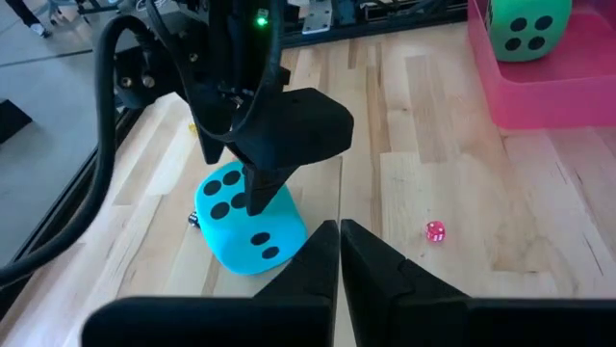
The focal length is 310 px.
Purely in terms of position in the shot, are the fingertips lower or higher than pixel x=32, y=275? The fingertips are higher in the shot.
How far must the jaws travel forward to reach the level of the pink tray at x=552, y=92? Approx. 8.3 inches.
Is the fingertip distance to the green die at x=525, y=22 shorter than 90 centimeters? Yes
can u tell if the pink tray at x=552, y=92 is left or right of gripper Right, judging by the image.
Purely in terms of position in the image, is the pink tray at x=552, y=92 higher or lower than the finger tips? In the image, the pink tray at x=552, y=92 appears higher than the finger tips.
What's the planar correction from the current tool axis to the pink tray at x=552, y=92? The gripper should go 8.8 inches right and 1.2 inches up.
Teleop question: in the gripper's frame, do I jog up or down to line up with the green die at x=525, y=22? In the gripper's own frame, pointing straight at the green die at x=525, y=22 requires the gripper to move up.
